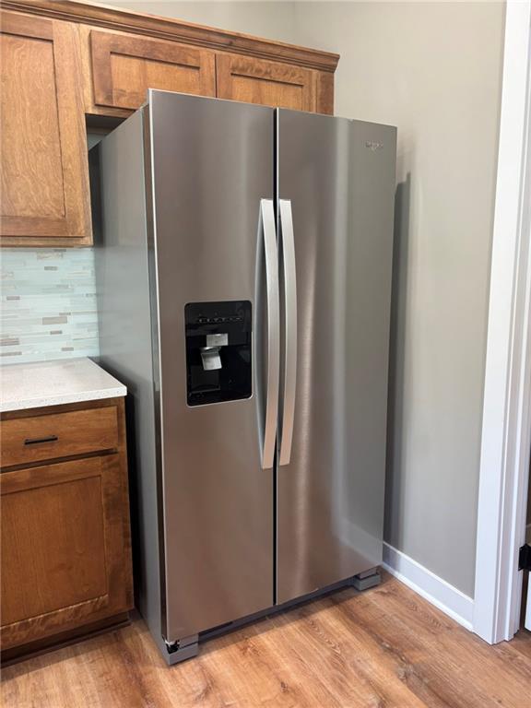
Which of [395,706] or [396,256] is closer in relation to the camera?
[395,706]

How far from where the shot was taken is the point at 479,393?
1827mm

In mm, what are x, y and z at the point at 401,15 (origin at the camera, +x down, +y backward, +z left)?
(-1249, -1986, -501)

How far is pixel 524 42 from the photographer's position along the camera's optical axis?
5.12ft

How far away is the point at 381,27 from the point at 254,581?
212cm

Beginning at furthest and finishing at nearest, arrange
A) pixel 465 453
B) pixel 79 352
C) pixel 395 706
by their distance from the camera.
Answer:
pixel 79 352 → pixel 465 453 → pixel 395 706

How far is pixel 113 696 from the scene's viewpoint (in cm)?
164

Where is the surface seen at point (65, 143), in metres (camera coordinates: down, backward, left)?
(-0.73, -1.87, 0.69)

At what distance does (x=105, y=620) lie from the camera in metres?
1.92

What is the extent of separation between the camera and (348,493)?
2.04 metres

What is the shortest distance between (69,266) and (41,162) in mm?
478

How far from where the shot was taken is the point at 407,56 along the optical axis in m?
1.98

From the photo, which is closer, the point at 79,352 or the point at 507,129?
the point at 507,129

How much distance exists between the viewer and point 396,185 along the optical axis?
2.11 metres

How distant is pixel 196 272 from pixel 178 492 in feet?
2.24

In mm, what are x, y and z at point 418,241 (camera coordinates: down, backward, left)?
(-424, -2021, -576)

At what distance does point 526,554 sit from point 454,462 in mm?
396

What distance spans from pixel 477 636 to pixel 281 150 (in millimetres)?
1786

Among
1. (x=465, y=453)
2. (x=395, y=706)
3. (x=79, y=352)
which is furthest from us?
(x=79, y=352)

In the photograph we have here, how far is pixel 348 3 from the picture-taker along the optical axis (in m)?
2.23

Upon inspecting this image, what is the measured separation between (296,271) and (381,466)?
87 cm

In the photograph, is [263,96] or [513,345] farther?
[263,96]

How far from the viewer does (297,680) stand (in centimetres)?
171
